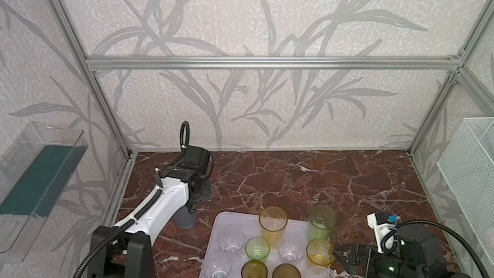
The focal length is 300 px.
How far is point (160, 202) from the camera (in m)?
0.577
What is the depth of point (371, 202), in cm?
108.4
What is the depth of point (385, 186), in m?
1.136
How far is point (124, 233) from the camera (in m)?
0.499
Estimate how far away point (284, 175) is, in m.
1.163
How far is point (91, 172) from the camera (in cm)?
104.6
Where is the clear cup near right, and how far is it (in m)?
(292, 251), 0.946 m
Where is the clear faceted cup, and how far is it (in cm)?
(229, 244), 95.8 cm
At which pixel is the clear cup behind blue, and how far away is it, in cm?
(217, 272), 90.8 cm
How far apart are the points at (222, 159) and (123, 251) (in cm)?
73.4
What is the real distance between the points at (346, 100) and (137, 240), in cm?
90.9
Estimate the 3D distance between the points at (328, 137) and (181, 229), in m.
0.684
